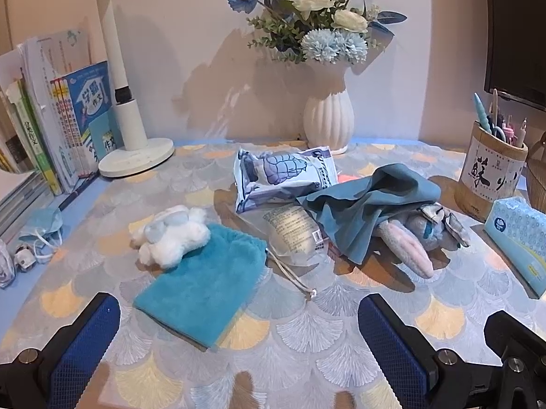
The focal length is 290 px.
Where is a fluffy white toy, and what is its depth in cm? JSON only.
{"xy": [176, 230], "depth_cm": 27.6}
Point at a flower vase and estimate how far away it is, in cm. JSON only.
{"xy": [329, 111], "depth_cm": 43.1}
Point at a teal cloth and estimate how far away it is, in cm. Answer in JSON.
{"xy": [194, 297], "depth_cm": 24.5}
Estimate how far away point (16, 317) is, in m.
0.236
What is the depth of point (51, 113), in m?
0.401
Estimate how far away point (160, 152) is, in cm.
50.6
